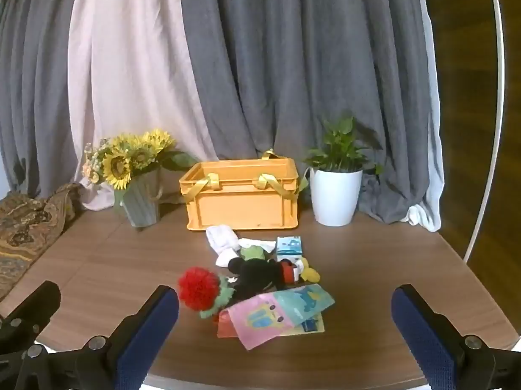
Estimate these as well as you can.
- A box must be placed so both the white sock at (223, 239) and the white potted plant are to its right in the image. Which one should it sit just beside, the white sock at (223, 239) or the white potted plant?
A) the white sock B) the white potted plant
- A
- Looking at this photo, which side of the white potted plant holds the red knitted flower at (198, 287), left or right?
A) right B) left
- B
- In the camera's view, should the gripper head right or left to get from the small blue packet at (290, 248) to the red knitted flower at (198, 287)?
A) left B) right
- A
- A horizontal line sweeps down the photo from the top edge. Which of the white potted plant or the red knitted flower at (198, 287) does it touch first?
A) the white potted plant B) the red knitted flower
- A
